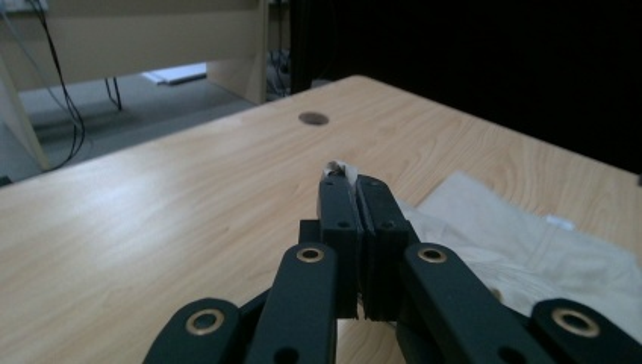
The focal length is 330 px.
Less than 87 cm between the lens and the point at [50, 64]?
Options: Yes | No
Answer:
No
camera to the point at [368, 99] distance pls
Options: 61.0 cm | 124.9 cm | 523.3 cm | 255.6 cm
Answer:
61.0 cm
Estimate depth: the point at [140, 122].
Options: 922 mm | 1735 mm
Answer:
1735 mm
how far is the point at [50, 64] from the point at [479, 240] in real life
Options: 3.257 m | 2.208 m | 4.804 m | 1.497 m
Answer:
1.497 m
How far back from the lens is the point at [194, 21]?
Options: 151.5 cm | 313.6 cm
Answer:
151.5 cm
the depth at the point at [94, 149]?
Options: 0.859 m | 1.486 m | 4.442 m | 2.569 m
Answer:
1.486 m
